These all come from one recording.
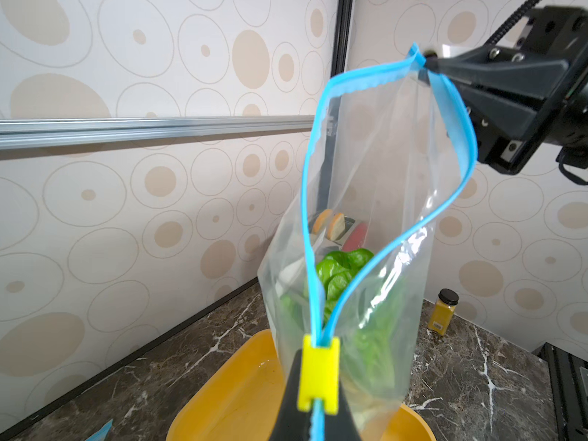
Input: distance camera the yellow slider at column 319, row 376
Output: It's roughly 76 mm from the lens.
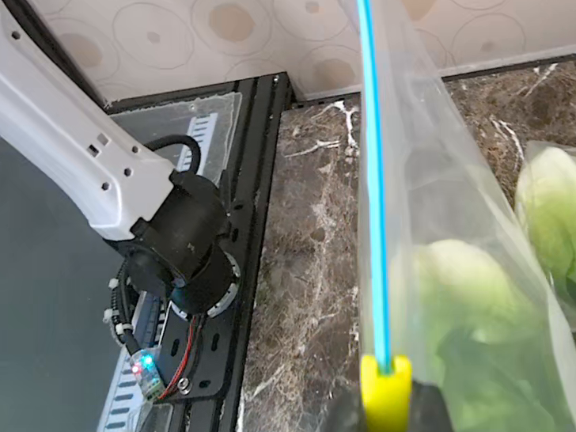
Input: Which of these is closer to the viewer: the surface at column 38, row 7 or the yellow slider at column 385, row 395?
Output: That would be the yellow slider at column 385, row 395.
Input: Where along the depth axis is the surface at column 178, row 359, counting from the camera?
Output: That's 547 mm.
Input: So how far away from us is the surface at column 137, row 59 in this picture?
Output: I'd say 771 mm.
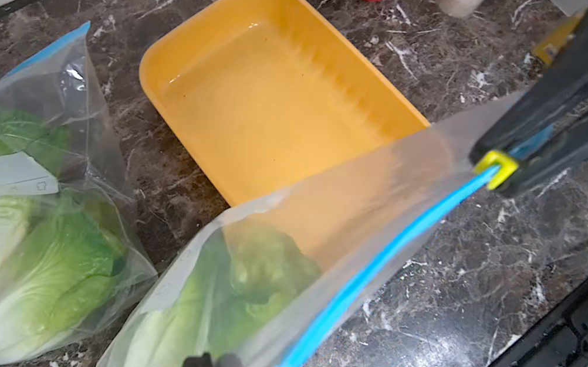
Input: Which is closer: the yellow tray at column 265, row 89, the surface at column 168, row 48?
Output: The surface at column 168, row 48 is closest.
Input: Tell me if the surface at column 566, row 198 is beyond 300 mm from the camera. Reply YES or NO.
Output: YES
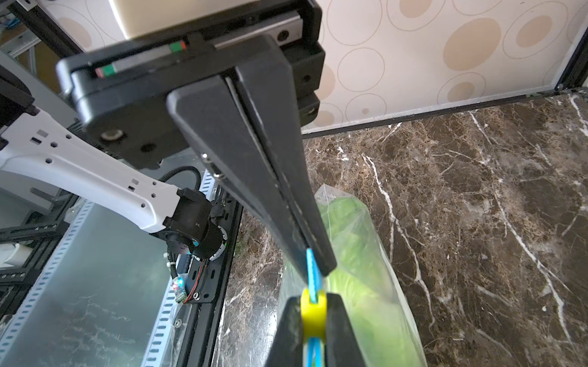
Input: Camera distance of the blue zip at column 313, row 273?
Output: 89 mm.
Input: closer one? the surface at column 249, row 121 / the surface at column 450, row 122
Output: That's the surface at column 249, row 121.
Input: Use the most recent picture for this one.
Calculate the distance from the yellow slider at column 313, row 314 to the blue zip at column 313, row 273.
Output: Roughly 12 mm in a straight line.
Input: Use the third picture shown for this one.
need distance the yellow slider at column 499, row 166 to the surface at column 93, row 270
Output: The distance is about 330 mm.
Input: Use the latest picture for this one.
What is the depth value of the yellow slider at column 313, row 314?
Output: It's roughly 84 mm from the lens.
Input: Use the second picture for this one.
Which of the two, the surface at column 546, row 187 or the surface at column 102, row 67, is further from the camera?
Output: The farther one is the surface at column 102, row 67.
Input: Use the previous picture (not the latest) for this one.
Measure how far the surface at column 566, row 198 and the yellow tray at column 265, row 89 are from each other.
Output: Straight line: 418 mm.
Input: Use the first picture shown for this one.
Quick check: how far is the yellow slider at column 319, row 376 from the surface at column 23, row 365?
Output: Close to 606 mm.
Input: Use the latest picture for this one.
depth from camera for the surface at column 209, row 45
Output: Estimated at 95 mm.
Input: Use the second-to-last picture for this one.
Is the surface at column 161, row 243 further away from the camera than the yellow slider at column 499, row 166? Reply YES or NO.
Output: YES
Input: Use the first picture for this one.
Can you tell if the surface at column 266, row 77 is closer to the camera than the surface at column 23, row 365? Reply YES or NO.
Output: NO
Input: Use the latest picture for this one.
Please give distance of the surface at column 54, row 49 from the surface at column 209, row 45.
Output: They're about 669 mm apart.
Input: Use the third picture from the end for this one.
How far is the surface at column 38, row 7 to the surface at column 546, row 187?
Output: Straight line: 656 mm.
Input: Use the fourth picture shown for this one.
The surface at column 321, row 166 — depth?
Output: Close to 561 mm.
